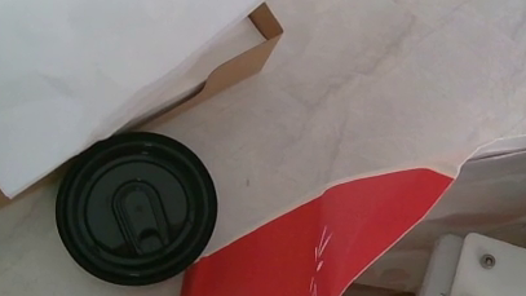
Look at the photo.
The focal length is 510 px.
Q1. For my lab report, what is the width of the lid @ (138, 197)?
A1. 9.1 centimeters.

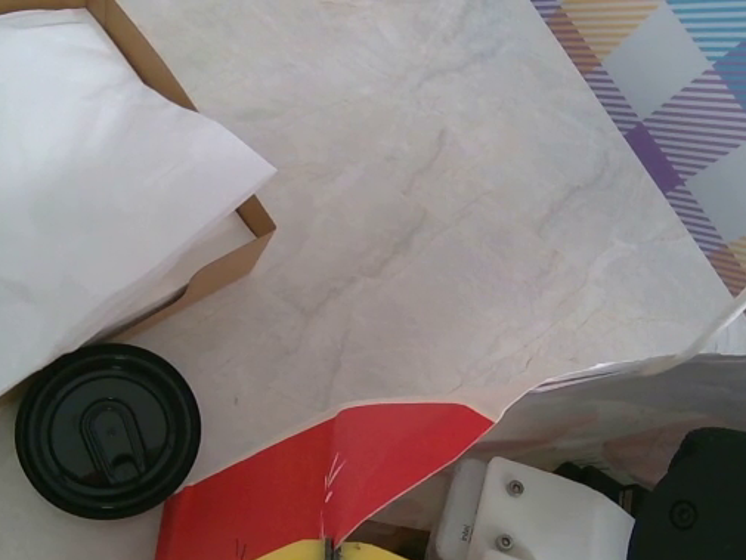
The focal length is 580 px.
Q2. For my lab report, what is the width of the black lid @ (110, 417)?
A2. 9.1 centimeters.

